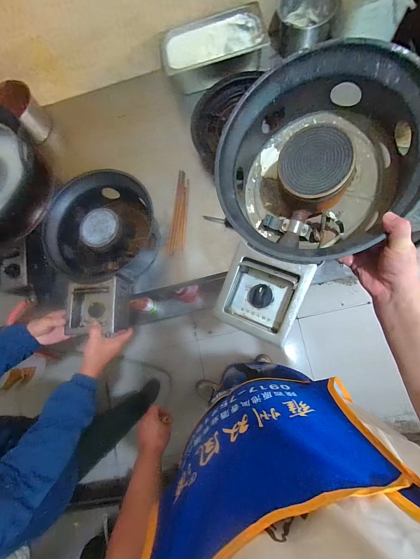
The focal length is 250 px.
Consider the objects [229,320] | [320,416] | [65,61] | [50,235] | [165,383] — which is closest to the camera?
[320,416]

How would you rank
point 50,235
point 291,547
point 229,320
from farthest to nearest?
point 50,235, point 229,320, point 291,547

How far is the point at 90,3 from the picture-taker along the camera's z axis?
2.708ft

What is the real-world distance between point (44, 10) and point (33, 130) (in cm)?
31.8

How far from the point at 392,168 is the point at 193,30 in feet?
2.605

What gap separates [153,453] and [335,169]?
654 millimetres

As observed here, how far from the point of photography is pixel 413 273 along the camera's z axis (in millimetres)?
345

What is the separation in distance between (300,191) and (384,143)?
196mm

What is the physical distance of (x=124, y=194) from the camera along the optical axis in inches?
31.92

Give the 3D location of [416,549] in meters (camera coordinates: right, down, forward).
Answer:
(0.133, 0.175, 0.137)

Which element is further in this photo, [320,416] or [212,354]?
[212,354]

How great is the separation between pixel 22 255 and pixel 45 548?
3.664 feet

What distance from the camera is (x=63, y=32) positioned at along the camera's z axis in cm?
85.1

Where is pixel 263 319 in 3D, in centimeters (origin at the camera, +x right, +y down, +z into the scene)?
(9.8, 7.8, 44.1)

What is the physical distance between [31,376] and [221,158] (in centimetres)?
162.0

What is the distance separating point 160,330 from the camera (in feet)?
4.880

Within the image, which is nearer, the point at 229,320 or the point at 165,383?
the point at 229,320

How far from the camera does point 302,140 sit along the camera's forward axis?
0.431 m

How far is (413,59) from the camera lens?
0.366 m

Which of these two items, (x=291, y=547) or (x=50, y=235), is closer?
(x=291, y=547)

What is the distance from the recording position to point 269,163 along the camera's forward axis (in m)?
0.548

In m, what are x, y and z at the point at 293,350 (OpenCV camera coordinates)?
(0.479, 0.421, 1.360)

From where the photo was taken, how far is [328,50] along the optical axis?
1.377 feet
